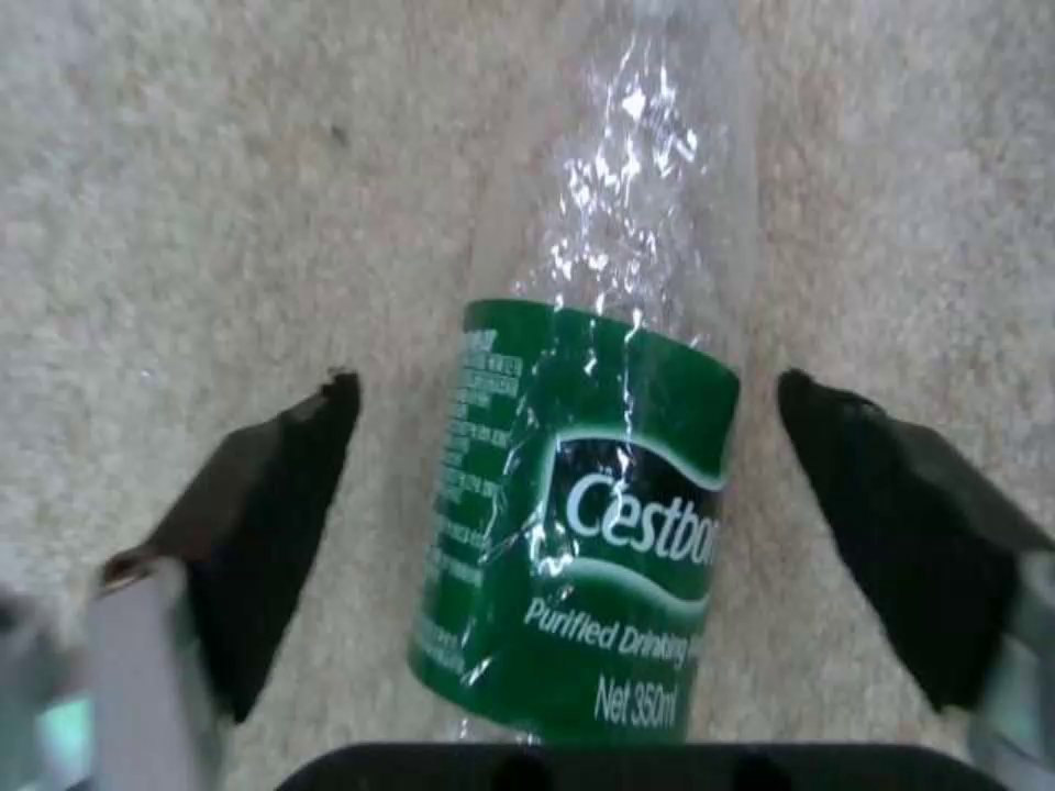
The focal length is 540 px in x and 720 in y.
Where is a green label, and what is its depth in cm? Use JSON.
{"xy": [558, 627], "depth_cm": 9.0}
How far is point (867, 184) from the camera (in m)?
0.147
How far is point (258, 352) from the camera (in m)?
0.158
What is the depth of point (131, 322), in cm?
16.1
